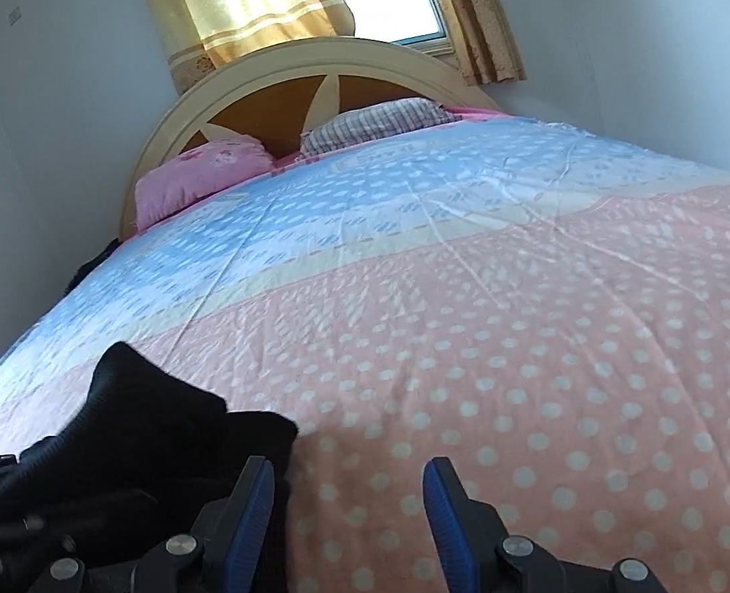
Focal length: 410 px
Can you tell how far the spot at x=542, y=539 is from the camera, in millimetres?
123 mm
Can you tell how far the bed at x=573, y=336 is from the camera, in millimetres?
211 mm
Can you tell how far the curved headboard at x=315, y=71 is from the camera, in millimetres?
1629 mm
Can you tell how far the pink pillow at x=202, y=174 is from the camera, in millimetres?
1397 mm
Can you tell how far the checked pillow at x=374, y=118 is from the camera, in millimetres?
1470 mm
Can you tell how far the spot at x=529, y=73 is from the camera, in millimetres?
1681 mm
